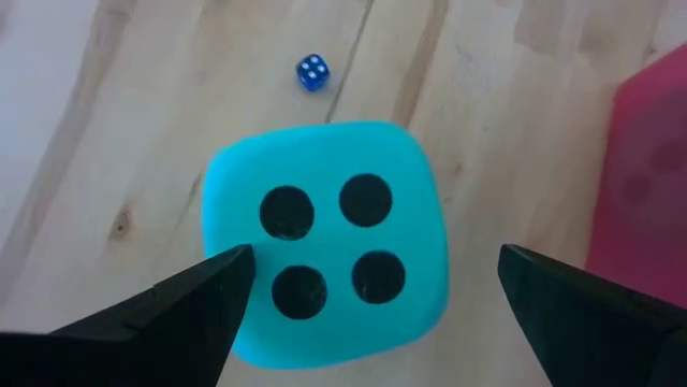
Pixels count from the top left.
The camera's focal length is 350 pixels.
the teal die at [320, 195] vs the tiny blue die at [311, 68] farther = tiny blue die
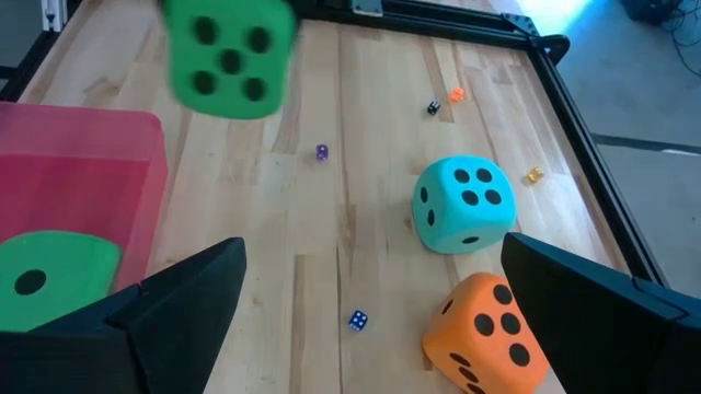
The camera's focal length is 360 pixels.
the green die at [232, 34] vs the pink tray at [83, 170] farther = pink tray
